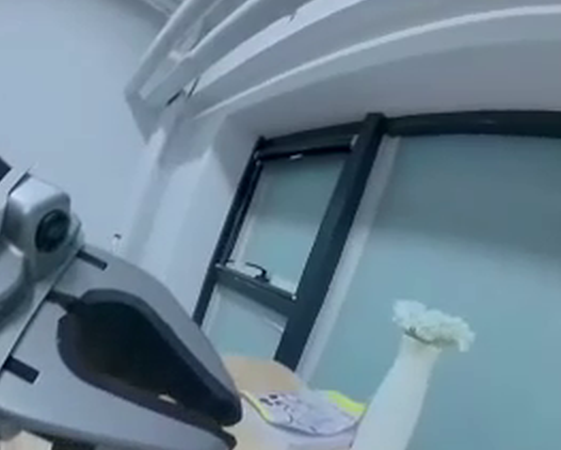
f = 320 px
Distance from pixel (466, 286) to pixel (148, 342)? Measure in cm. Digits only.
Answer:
102.3
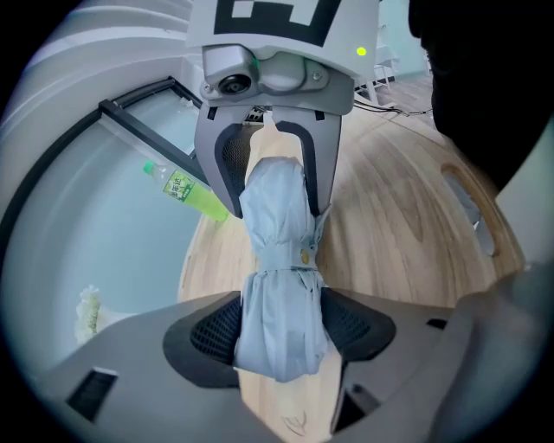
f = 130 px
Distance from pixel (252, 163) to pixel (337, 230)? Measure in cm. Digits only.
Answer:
37.3
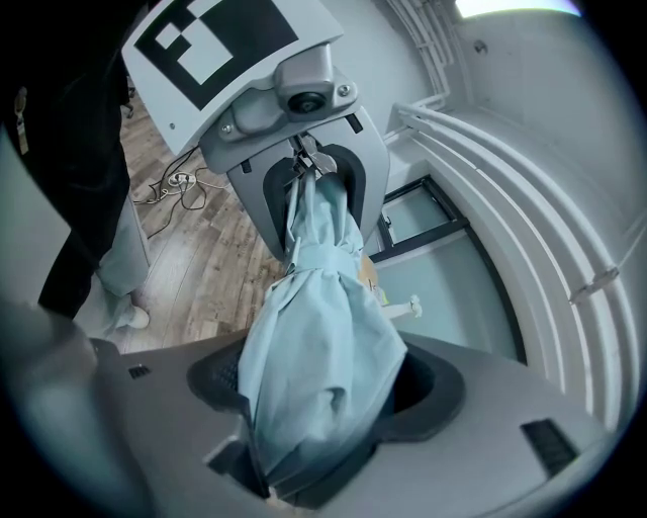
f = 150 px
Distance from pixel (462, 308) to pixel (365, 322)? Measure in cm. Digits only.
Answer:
159.4
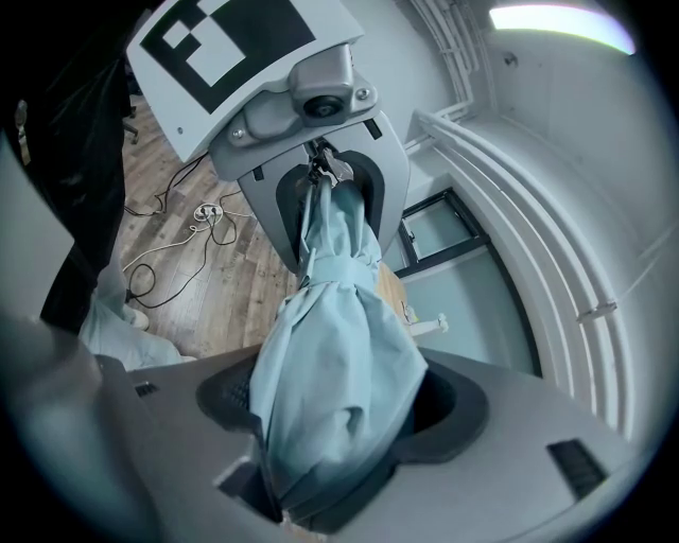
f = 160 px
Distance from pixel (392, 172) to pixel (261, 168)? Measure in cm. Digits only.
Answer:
8.2
